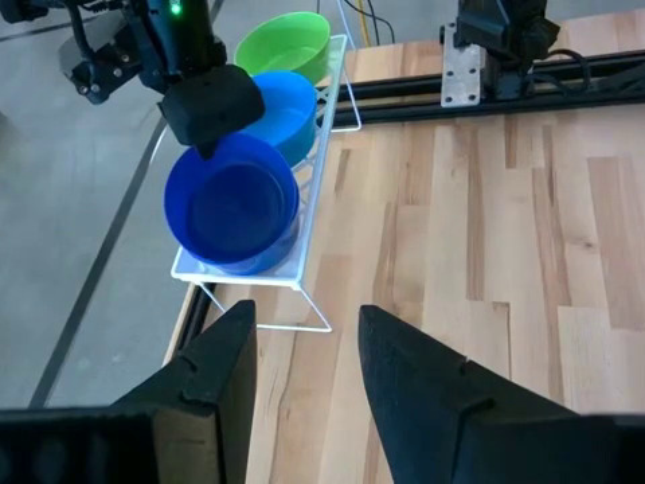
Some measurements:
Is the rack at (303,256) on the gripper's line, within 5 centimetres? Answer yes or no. no
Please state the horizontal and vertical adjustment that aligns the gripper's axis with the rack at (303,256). right: 1.6 centimetres and down: 8.8 centimetres
